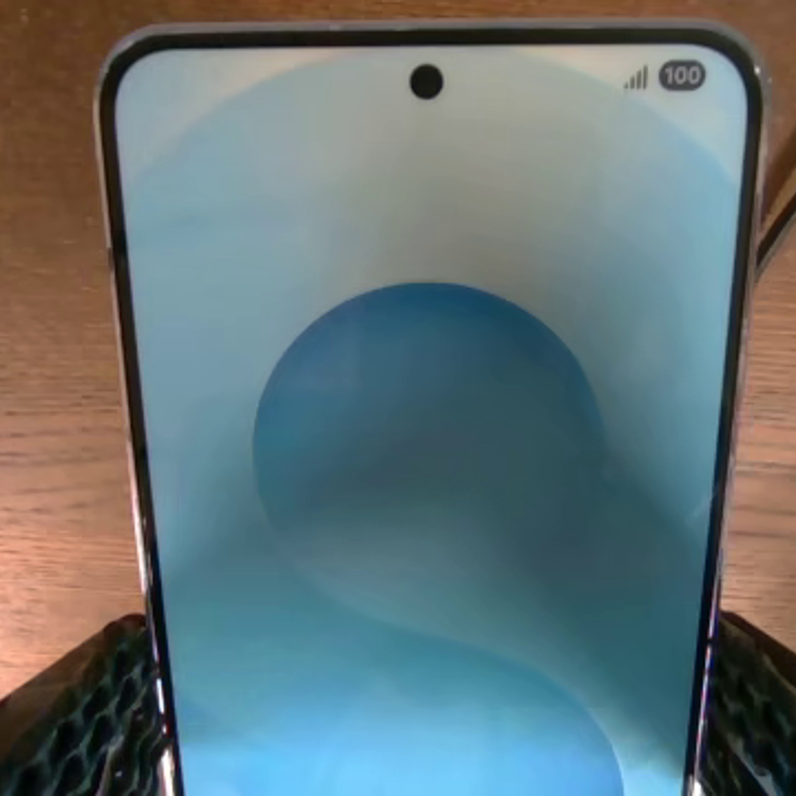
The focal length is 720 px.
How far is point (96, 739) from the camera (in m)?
0.077
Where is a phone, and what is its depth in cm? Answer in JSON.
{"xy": [432, 206], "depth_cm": 7.6}
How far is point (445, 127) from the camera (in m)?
0.074
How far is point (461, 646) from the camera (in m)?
0.089
